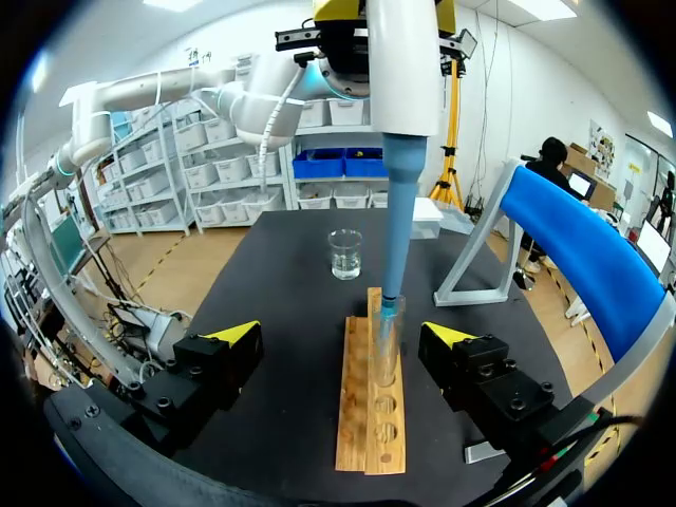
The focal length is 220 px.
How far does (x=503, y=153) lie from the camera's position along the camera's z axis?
1970 mm

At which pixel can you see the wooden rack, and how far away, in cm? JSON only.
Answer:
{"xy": [370, 417], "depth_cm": 16.1}

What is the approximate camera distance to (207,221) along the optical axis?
6.859ft

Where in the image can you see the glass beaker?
(345, 255)

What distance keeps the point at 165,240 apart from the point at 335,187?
2192 mm

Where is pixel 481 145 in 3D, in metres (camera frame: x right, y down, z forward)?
(1.543, -1.129, 1.945)

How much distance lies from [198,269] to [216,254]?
24.8 centimetres

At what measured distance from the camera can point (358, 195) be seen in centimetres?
206.1

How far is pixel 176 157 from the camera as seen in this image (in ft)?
6.12

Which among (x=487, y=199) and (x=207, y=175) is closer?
(x=207, y=175)

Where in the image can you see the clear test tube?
(386, 342)

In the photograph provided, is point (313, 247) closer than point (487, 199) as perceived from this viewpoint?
Yes

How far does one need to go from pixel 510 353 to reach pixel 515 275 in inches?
63.89

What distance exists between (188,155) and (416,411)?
2.96 meters

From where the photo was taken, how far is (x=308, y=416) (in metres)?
0.23

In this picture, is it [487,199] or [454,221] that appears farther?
[487,199]

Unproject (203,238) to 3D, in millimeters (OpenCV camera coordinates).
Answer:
(-1528, -93, 2109)

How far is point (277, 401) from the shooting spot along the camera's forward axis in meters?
0.24

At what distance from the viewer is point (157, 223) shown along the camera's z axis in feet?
7.17

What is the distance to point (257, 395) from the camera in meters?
0.25
